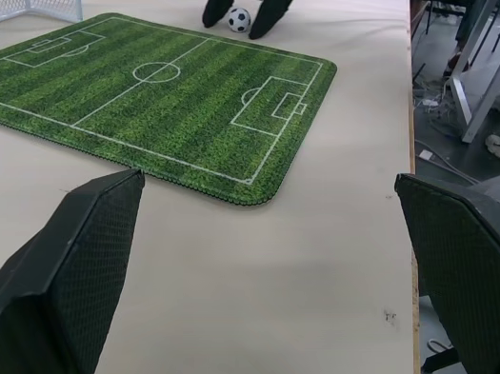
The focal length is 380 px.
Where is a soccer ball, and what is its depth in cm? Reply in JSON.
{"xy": [240, 21], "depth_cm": 36.9}
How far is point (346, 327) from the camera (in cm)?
13.0
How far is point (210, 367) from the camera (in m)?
0.113
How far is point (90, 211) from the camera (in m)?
0.070
